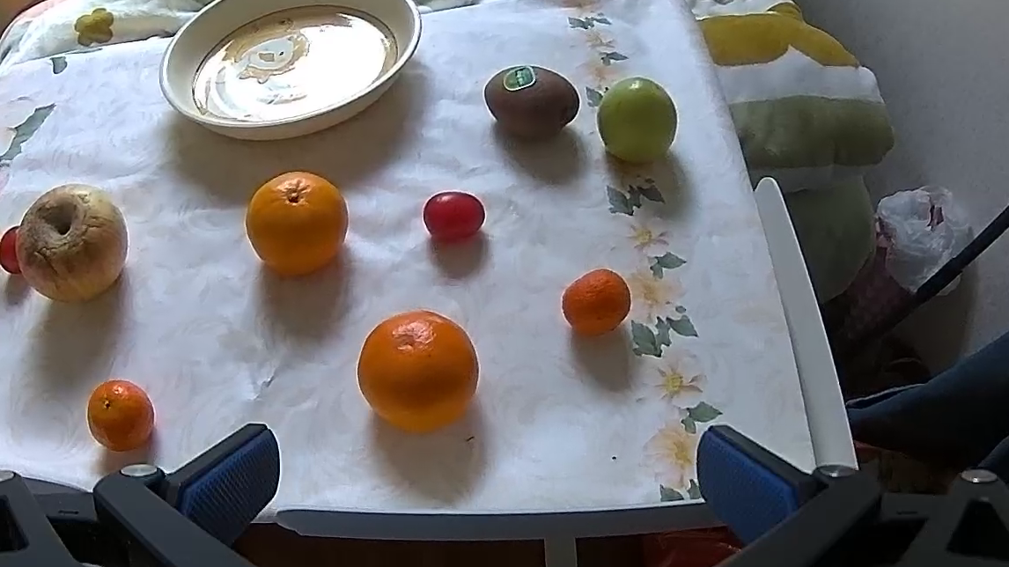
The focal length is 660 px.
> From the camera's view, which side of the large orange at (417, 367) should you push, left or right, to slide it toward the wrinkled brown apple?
Right
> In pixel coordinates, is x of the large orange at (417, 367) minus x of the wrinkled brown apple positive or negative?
Positive
